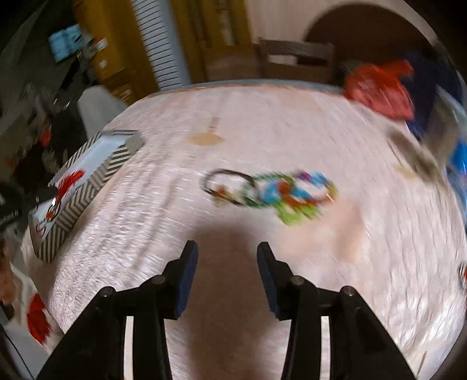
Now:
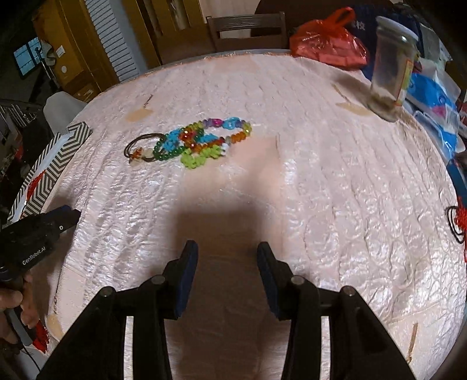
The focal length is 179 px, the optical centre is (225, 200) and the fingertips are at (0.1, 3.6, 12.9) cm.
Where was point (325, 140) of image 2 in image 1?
[389, 208]
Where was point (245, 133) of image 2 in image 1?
[334, 195]
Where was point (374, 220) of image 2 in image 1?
[412, 279]
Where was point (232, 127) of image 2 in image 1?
[320, 185]
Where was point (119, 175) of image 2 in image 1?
[199, 212]
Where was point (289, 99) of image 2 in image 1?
[358, 156]
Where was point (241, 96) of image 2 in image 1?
[316, 145]
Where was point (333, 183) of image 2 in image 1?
[393, 250]
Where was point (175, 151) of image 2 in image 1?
[273, 203]
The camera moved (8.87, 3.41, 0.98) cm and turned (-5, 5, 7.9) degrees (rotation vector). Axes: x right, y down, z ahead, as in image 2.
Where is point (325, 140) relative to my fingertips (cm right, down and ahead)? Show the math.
Same point in image 1: (389, 208)
Lens distortion: too large to triangulate
Depth ~ 17.1 cm
Right of the camera ~ 11.3 cm
Down from the camera ~ -6.7 cm
From the fingertips = (right, down, depth) - fingertips = (11.3, -6.7, 17.1) - (0.1, 3.6, 12.9) = (11.2, -10.3, 4.2) cm
Between the fingers? no
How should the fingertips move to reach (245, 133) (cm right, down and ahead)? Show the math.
Same point in image 1: (334, 195)
Lens distortion: too large to triangulate
Depth ~ 19.2 cm
Right of the camera ~ 2.3 cm
Down from the camera ~ -7.6 cm
From the fingertips = (right, down, depth) - fingertips = (2.3, -7.6, 19.2) - (0.1, 3.6, 12.9) = (2.2, -11.2, 6.3) cm
Between the fingers? no
